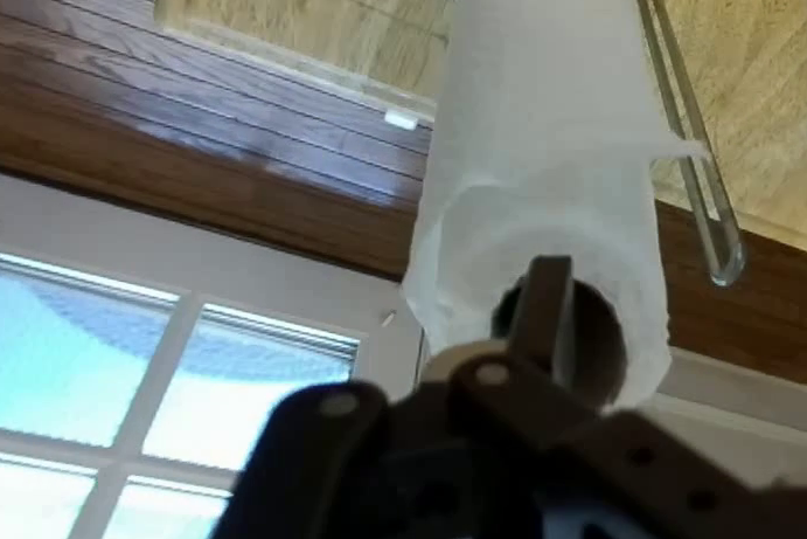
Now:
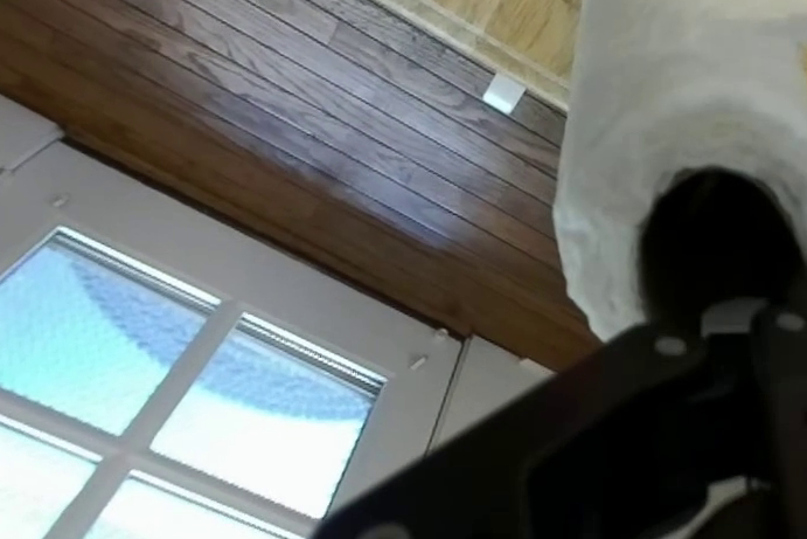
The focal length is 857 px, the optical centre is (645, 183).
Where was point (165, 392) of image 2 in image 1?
[145, 396]
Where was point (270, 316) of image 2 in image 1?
[232, 302]
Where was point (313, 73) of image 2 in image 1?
[220, 56]
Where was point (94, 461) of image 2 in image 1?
[90, 474]
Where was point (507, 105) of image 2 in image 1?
[407, 126]
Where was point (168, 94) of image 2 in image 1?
[75, 101]
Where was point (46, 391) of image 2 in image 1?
[25, 417]
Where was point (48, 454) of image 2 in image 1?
[43, 475]
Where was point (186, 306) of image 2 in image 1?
[146, 307]
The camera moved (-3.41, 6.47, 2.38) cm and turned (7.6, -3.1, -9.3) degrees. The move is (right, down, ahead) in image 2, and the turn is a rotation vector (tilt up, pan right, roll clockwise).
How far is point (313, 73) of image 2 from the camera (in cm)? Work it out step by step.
In image 1: (220, 56)
Lens distortion: small
Without the rotation = (220, 56) rotated by (-7.6, 3.1, 9.3) degrees = (298, 111)
Parallax in y = 111 - 73 = 38 px
Pixels from centre = 111 - 183 = -72 px
Depth = (focal length * move down - pixels from centre * move ahead) / parallax = (857 * 6.47 - (-72) * 2.38) / 38 = (5544.79 - (-171.36)) / 38 = 5716.15 / 38 = 150.4 cm
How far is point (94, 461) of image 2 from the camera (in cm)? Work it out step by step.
In image 1: (90, 474)
Lens distortion: small
Without the rotation = (90, 474) rotated by (-7.6, 3.1, 9.3) degrees = (80, 500)
Parallax in y = 500 - 461 = 39 px
Pixels from centre = 500 - 183 = 317 px
Depth = (focal length * move down - pixels from centre * move ahead) / parallax = (857 * 6.47 - 317 * 2.38) / 39 = (5544.79 - 754.46) / 39 = 4790.33 / 39 = 122.8 cm
